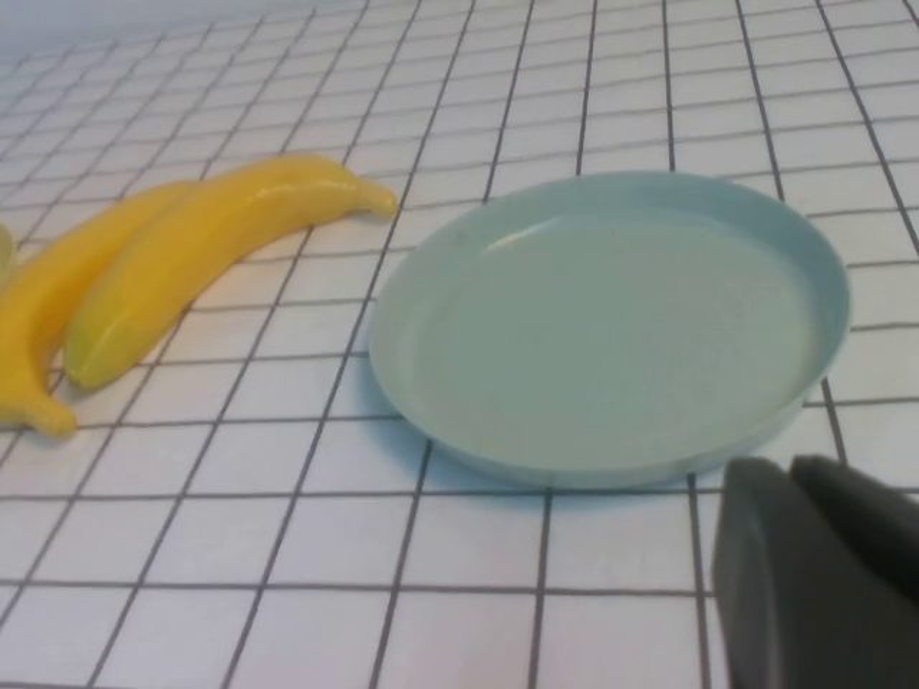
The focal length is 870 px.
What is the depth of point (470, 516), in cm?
31.1
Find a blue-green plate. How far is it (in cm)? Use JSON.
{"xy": [619, 323], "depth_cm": 36.9}
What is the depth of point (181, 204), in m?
0.433
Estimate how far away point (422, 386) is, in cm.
36.4
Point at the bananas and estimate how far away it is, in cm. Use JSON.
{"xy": [201, 251], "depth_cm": 43.7}
